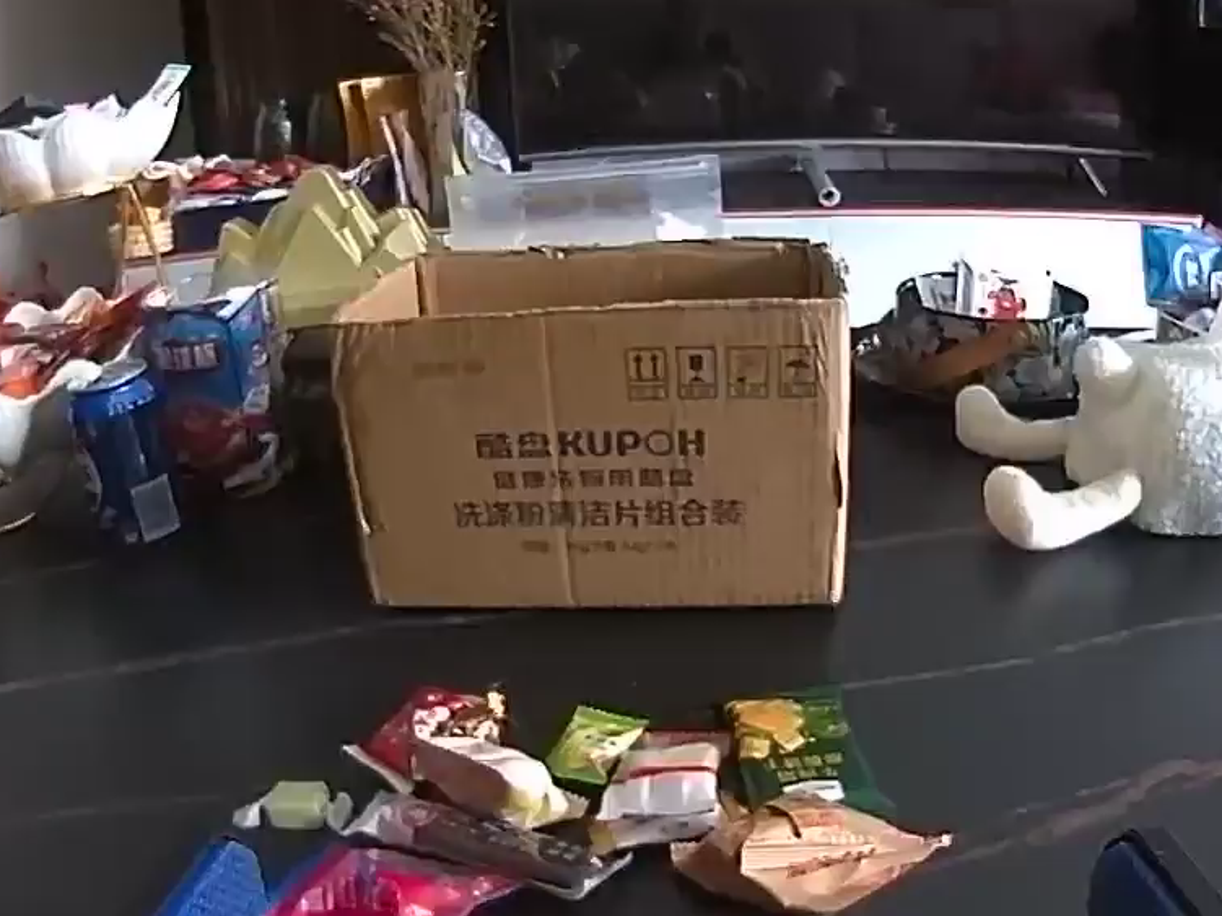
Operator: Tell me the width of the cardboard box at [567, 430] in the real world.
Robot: roughly 0.230 metres
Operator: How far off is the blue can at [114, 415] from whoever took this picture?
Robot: 0.524 metres from the camera.
